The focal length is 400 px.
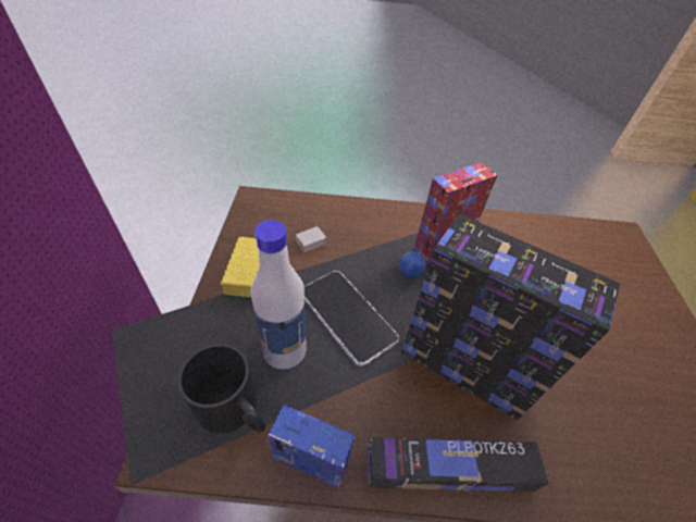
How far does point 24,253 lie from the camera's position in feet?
2.19

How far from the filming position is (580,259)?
2.330 ft

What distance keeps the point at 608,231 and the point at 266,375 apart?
690 millimetres

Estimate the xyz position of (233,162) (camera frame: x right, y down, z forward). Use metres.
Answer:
(-0.615, -0.528, 2.120)

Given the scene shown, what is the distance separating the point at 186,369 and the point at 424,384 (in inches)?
11.91

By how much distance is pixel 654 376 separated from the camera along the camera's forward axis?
562 millimetres

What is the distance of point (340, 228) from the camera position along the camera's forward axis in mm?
727

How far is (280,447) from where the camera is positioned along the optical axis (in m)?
0.41

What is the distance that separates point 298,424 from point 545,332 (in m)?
0.27

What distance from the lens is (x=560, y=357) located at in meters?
0.40

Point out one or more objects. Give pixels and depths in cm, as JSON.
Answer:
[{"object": "mug", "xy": [215, 385], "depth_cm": 51.2}, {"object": "box", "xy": [451, 202], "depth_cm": 57.4}, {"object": "ball", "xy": [412, 264], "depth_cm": 62.7}]

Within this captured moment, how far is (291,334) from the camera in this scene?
18.87 inches

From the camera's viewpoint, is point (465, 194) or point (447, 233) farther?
point (465, 194)

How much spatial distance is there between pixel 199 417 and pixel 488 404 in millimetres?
360

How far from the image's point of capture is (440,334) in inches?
19.10

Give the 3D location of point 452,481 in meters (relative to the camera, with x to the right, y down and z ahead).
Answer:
(0.112, 0.235, 0.423)

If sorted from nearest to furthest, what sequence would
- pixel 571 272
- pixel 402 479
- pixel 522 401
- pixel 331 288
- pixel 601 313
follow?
pixel 601 313 < pixel 571 272 < pixel 402 479 < pixel 522 401 < pixel 331 288

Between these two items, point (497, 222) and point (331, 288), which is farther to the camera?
point (497, 222)
